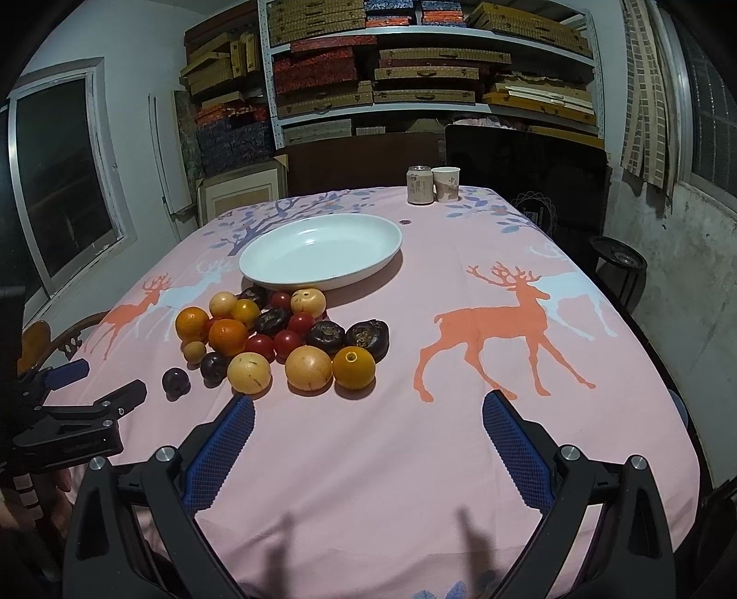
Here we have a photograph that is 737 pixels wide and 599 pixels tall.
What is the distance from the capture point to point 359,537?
14.0 cm

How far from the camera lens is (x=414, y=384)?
24.2cm

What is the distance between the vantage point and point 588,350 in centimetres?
23.4

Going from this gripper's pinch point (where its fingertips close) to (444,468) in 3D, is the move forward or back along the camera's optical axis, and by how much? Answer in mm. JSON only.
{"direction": "forward", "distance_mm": 46}

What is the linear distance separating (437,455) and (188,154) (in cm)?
204.3

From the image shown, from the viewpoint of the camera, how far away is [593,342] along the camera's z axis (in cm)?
23.9

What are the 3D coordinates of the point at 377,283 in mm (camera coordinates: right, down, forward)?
(10, -42, 381)

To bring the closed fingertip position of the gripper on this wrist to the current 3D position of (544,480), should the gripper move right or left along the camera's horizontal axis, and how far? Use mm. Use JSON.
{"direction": "right", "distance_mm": 46}

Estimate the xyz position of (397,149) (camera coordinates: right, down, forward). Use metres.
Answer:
(0.142, -0.863, 1.303)

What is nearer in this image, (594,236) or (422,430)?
(422,430)

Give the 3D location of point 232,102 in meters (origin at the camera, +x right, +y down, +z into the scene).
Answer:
(-0.909, -1.393, 1.309)

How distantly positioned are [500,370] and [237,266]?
454 millimetres

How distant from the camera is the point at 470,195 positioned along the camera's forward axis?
68.1cm

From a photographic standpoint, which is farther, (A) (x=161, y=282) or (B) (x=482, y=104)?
(B) (x=482, y=104)

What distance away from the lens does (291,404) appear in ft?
0.776

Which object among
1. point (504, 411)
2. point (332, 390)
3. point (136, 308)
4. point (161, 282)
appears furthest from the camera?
point (161, 282)

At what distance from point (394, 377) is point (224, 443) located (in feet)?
0.613

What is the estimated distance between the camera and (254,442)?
205 millimetres

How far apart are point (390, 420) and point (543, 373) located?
15.2 centimetres

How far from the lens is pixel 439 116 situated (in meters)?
1.246

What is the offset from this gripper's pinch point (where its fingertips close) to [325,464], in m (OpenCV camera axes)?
(-0.034, 0.074, 0.058)

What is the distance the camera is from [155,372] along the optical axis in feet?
0.892

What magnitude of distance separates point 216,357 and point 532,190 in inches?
61.50

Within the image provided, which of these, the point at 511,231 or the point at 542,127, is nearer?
the point at 511,231

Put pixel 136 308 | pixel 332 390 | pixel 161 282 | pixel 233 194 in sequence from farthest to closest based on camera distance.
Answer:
pixel 233 194
pixel 161 282
pixel 136 308
pixel 332 390

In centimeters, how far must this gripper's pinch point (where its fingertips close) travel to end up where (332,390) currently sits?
12.7

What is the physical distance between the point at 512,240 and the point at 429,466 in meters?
0.410
